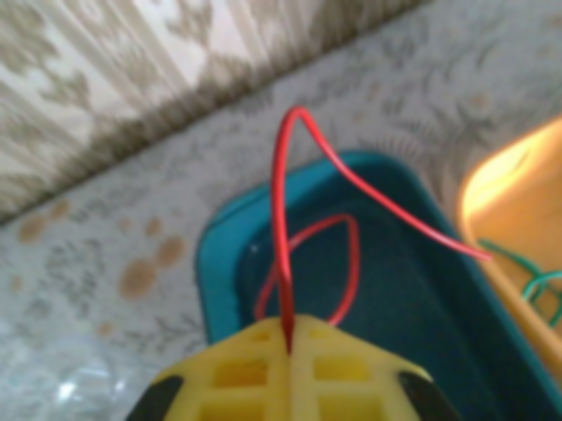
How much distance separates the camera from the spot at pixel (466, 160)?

~28.9 centimetres.

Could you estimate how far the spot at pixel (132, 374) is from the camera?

~28.7 centimetres.

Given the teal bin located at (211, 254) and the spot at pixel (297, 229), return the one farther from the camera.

The spot at pixel (297, 229).

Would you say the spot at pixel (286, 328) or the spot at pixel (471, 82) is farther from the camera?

The spot at pixel (471, 82).

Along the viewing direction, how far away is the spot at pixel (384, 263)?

~26.5 centimetres.

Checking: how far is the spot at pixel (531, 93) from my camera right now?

~29.9 centimetres.

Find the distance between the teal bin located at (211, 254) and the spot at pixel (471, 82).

~28.7 centimetres.

